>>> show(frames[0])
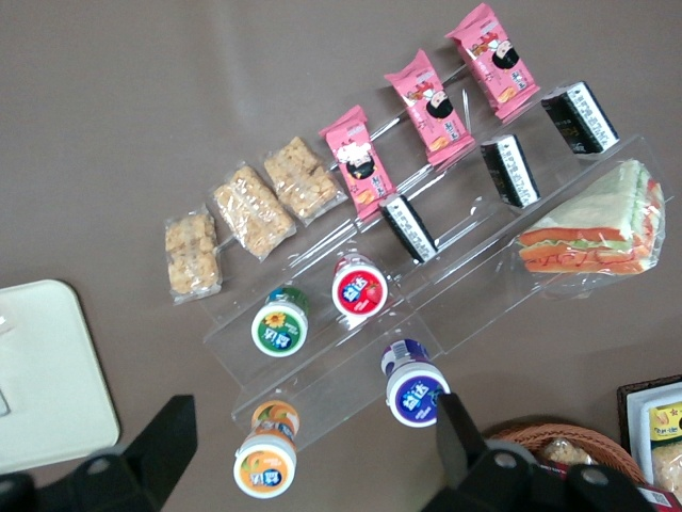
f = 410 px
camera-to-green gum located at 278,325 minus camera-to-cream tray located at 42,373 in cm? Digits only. -17.8
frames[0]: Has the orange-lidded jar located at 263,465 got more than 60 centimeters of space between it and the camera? No.
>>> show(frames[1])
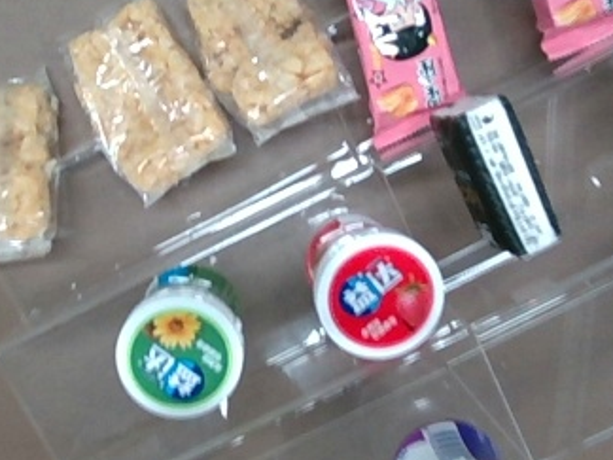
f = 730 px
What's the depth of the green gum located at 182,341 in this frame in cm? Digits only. 30.9
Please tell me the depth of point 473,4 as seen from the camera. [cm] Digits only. 46.9
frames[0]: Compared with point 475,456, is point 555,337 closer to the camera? No.
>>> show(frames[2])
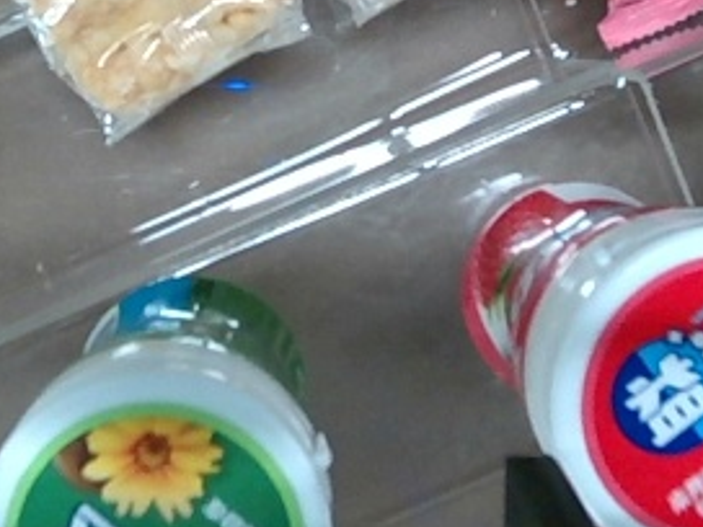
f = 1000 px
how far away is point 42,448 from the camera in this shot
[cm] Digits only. 15.3
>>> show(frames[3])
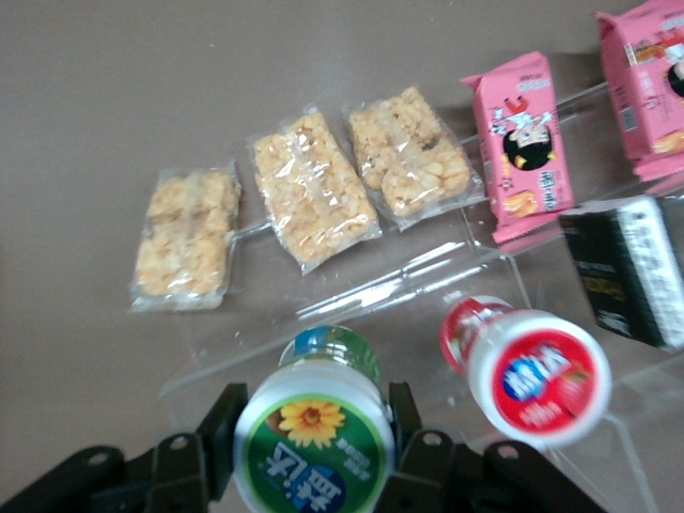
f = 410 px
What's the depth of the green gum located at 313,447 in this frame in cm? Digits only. 13.1
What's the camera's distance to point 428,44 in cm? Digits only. 33.6
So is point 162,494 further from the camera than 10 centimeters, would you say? No.
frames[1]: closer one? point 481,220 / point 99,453 point 481,220
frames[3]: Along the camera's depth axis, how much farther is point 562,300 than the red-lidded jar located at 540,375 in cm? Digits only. 16.7
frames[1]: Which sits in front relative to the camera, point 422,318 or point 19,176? point 422,318
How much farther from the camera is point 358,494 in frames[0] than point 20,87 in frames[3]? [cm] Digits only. 29.3
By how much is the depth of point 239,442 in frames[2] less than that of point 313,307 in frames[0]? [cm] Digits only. 42.8
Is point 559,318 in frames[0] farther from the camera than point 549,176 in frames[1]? Yes.
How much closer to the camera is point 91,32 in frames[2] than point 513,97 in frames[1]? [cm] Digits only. 21.1
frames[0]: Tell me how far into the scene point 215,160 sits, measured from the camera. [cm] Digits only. 54.8
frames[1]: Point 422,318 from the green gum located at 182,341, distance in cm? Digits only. 10.3
